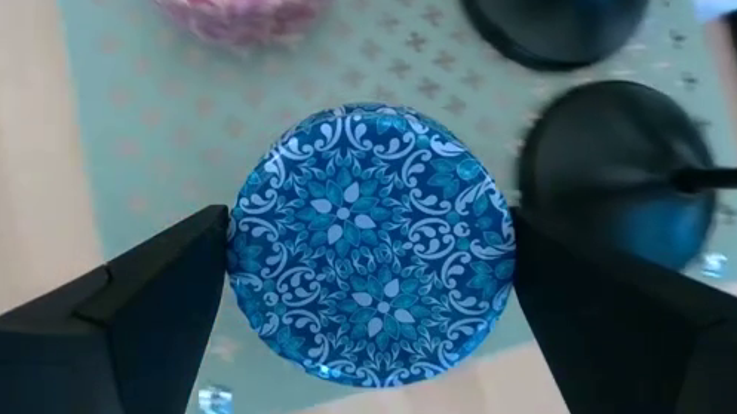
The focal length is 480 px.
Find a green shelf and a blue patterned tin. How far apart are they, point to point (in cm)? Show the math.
Green shelf: at (137, 171), depth ~ 14.1 cm
Blue patterned tin: at (371, 242), depth ~ 9.7 cm
Offset across the image ~ 6.6 cm
Depth offset = 14.1 - 9.7 = 4.4 cm
Distance = sqrt(offset across the image**2 + depth offset**2) = sqrt(6.6**2 + 4.4**2) = 7.9 cm
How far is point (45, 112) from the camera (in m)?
0.27
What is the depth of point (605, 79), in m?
0.16
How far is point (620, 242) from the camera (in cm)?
14.5
